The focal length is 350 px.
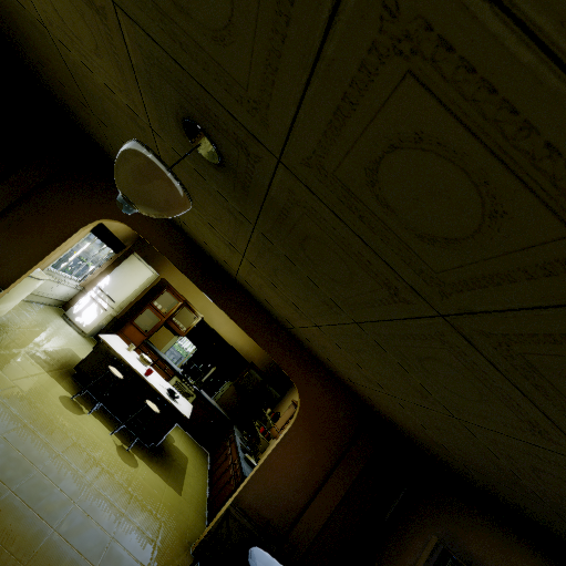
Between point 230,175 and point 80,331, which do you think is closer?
point 230,175

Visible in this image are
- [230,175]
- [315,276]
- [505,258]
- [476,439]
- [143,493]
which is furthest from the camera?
[143,493]

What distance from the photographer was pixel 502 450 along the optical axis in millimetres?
2406

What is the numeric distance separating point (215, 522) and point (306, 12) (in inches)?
216

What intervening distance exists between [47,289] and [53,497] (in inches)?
221

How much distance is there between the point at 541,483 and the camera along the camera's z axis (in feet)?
7.75

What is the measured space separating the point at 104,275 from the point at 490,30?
34.1 feet

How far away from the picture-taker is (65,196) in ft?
16.3

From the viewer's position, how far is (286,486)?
5.00 m

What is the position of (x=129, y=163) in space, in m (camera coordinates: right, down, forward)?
(-0.75, -0.59, 1.72)

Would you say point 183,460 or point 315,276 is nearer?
point 315,276

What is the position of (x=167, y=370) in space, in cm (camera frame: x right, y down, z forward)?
(-282, 212, 898)

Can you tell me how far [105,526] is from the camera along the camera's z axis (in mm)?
3838

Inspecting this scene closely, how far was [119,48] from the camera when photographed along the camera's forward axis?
5.97 feet

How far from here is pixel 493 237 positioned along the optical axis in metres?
1.00

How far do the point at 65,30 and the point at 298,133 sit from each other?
6.50ft

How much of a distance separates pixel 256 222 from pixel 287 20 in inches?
62.0

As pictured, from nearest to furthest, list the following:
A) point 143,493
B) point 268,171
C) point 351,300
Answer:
point 268,171
point 351,300
point 143,493

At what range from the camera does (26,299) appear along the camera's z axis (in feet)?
24.8

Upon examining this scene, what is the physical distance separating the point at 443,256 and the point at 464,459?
2990mm

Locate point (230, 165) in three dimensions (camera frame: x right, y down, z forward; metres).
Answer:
(-0.29, -0.67, 1.96)

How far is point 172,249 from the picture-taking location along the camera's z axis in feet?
16.9

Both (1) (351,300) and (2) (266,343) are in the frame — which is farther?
(2) (266,343)
